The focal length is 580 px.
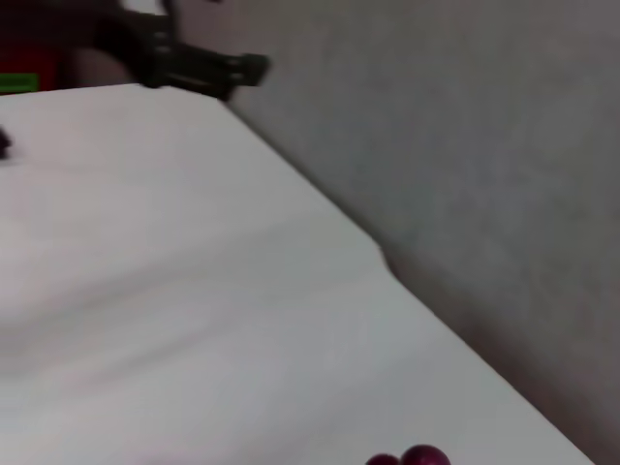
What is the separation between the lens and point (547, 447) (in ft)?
1.758

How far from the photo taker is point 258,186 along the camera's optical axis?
71.3cm

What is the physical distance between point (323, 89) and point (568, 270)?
1.136ft

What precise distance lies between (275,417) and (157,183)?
311mm

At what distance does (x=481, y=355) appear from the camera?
0.636m

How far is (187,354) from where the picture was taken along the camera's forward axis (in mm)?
495

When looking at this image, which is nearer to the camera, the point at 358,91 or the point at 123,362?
the point at 123,362

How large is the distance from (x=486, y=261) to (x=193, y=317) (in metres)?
0.299

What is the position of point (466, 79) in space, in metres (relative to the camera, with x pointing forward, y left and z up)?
(0.562, -0.143, 0.147)

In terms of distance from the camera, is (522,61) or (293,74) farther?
(293,74)

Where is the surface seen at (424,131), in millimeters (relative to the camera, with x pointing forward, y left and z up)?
(615, -113, 107)

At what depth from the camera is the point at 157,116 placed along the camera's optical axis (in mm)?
767

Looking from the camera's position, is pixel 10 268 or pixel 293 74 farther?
pixel 293 74

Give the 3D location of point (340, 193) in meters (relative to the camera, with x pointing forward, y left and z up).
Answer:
(0.737, -0.030, 0.051)

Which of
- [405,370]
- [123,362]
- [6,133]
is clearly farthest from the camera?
[6,133]

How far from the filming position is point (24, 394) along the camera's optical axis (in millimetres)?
427

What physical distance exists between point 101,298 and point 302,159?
0.345m

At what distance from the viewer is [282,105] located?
0.768 m

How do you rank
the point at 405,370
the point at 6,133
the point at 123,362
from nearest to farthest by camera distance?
the point at 123,362 < the point at 405,370 < the point at 6,133

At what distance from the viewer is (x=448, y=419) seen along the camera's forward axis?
525 mm

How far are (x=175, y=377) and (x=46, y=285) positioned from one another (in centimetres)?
14.2

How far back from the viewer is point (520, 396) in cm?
57.4

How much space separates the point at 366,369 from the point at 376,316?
7.3 centimetres
